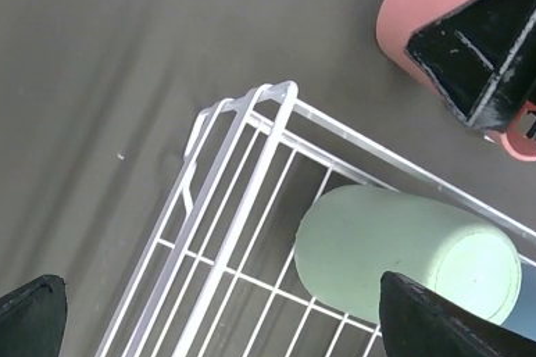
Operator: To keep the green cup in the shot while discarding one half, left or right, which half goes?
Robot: Left
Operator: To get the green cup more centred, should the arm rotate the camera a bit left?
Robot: No
